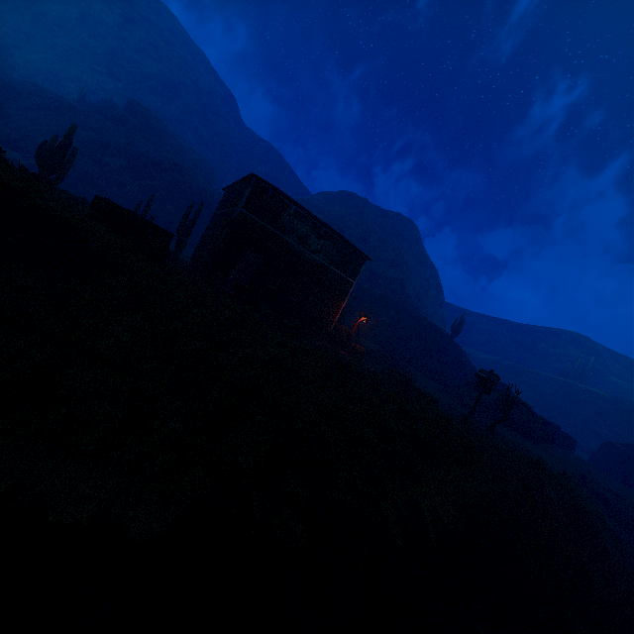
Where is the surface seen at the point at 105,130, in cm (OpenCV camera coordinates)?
(-2884, -2546, 4322)

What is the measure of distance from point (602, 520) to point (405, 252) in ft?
161

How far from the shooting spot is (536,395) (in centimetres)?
5753

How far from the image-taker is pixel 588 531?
1366 centimetres

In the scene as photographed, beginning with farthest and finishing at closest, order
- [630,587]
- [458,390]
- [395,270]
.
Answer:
1. [395,270]
2. [458,390]
3. [630,587]

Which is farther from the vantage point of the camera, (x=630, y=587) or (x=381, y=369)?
(x=381, y=369)

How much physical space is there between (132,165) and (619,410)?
80429 millimetres

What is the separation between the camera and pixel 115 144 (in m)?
42.6

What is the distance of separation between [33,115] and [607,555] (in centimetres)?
6648

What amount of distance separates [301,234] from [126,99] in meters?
73.7

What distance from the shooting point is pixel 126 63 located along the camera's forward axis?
7469 centimetres

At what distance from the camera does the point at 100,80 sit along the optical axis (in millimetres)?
66250

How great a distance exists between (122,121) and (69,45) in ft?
136

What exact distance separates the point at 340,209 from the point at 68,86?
58330mm

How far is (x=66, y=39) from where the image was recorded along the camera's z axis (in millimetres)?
66938

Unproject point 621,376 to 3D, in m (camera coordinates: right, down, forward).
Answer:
(72.79, 14.32, 75.75)

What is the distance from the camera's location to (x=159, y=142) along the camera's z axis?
51.8 m

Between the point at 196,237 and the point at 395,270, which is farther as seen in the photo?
the point at 395,270

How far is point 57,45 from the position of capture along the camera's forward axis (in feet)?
213

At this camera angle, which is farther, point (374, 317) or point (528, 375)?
point (528, 375)

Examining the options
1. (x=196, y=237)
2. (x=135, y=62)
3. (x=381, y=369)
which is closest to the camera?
(x=381, y=369)

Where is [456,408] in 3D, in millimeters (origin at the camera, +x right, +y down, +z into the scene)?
(10922, 7190, 24875)

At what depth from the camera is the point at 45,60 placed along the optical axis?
203ft
